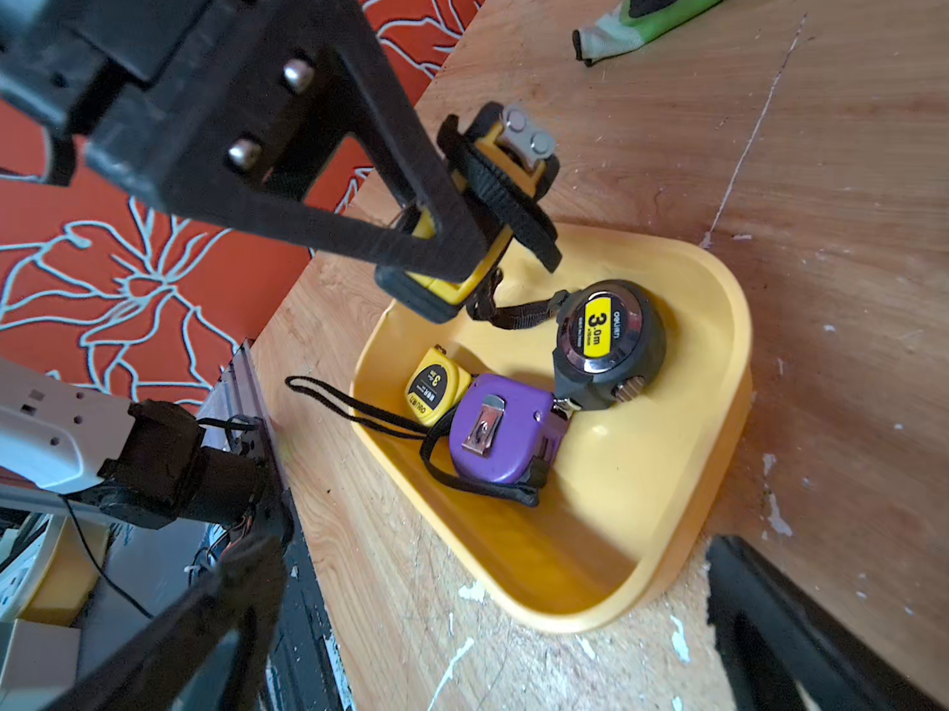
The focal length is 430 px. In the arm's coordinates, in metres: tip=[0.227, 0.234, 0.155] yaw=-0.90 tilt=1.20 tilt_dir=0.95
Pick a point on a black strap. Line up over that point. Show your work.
Black strap: at (524, 495)
Going straight down, the gripper lands at: (636, 598)
Gap right in the picture ≈ -0.069 m
Gap up in the picture ≈ 0.051 m
Picture right, in the arm's axes = (cos(yaw), sin(yaw)) = (cos(-0.90), sin(-0.90)) = (0.622, -0.783)
Picture up, in the arm's axes = (-sin(yaw), cos(yaw)) = (0.783, 0.622)
Move = gap right × picture right + gap up × picture up = -0.069 × (0.622, -0.783) + 0.051 × (0.783, 0.622) = (-0.003, 0.086) m
New position = tip + move = (0.227, 0.234) + (-0.003, 0.086) = (0.224, 0.320) m
Length of the move = √((-0.003)² + 0.086²) = 0.086 m
Already lined up (within 0.02 m)? 0.086 ≥ 0.02, so no
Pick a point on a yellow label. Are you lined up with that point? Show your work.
Yellow label: at (598, 334)
Going straight down, the gripper lands at: (636, 598)
Gap right in the picture ≈ -0.009 m
Gap up in the picture ≈ 0.117 m
Picture right, in the arm's axes = (cos(yaw), sin(yaw)) = (cos(-0.90), sin(-0.90)) = (0.622, -0.783)
Picture up, in the arm's axes = (-sin(yaw), cos(yaw)) = (0.783, 0.622)
Move = gap right × picture right + gap up × picture up = -0.009 × (0.622, -0.783) + 0.117 × (0.783, 0.622) = (0.086, 0.080) m
New position = tip + move = (0.227, 0.234) + (0.086, 0.080) = (0.313, 0.314) m
Length of the move = √(0.086² + 0.080²) = 0.117 m
Lined up (within 0.02 m)? 0.117 ≥ 0.02, so no
